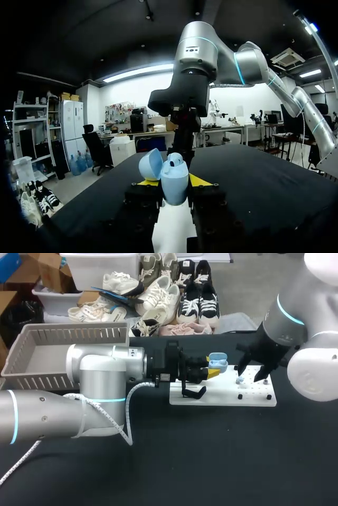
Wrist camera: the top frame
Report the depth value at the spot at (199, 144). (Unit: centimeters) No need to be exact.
275 cm.
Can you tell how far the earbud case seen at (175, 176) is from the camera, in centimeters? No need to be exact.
9 cm.
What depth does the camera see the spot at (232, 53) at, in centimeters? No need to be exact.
19 cm.
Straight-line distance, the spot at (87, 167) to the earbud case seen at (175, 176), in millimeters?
3200 mm.
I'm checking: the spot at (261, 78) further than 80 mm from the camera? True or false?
True.
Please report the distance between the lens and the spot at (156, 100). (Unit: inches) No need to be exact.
7 in.
